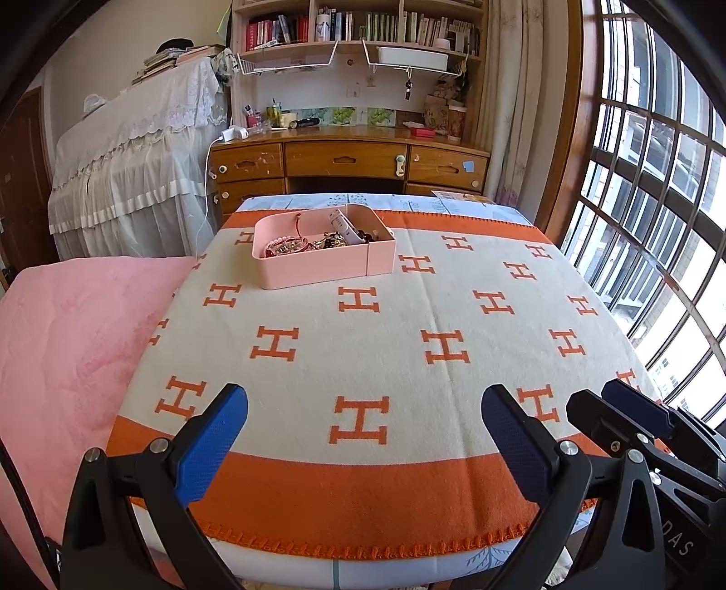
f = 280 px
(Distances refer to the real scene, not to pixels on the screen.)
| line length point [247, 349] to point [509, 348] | 28.1cm |
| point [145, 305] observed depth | 48.9cm |
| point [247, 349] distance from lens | 26.7cm |
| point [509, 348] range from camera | 27.7cm |
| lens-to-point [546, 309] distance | 32.5cm |
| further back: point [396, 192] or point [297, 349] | Point [396, 192] |
